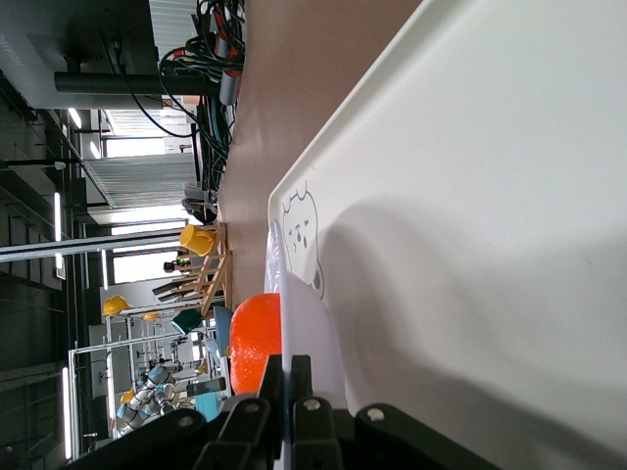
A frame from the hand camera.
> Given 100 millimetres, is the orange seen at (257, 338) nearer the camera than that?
no
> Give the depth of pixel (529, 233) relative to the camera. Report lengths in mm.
114 millimetres
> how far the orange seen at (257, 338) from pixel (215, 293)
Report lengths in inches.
35.9 inches
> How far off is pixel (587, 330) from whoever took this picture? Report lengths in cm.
10.0 centimetres
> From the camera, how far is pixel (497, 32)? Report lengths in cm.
11.7 centimetres
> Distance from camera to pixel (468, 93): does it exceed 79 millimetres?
yes
